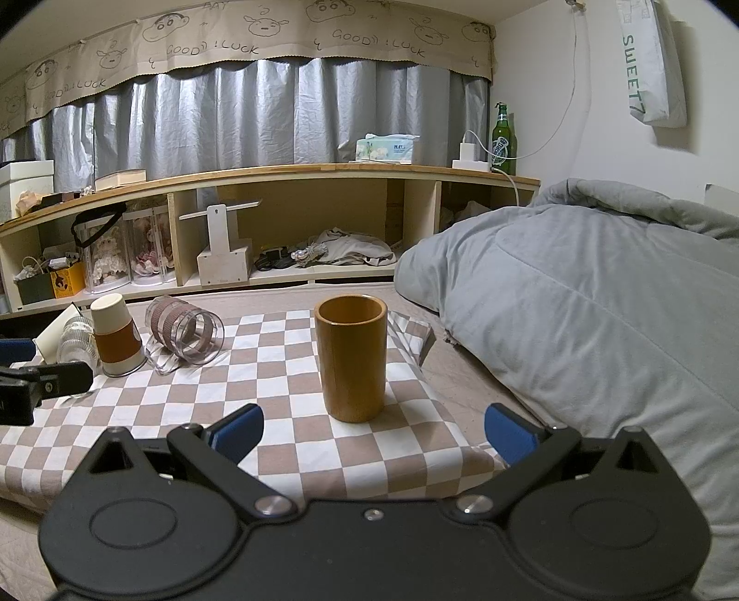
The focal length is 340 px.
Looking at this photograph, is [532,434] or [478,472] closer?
[532,434]

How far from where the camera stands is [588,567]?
1.36 inches

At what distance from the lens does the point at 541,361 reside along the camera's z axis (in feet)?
1.409

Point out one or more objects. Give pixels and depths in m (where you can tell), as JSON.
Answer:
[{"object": "ribbed glass", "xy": [78, 342]}, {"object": "brown sleeve", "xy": [114, 340], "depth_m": 0.380}, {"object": "brown bamboo cup", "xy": [352, 358], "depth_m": 0.319}, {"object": "grey duvet", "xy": [577, 301], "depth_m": 0.414}, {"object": "checked cloth", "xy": [276, 370], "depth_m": 0.436}, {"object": "green bottle", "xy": [503, 138], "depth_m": 0.966}]

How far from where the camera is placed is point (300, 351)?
1.564 ft

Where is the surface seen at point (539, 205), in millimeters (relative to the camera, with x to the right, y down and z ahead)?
(404, -284, 747)

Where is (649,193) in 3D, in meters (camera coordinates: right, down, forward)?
(0.525, -0.245, 0.469)

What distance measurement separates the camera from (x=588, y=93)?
639mm

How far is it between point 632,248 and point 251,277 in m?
0.847

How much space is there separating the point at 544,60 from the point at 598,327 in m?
0.936

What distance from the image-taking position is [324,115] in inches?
38.25

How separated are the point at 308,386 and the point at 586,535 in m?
0.386

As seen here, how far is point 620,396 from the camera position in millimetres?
313

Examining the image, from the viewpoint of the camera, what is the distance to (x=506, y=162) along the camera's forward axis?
3.295 feet

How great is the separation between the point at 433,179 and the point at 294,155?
18.67 inches

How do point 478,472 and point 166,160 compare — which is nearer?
point 478,472

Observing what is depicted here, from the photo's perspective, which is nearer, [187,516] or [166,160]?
[187,516]

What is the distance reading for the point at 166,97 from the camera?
796 millimetres
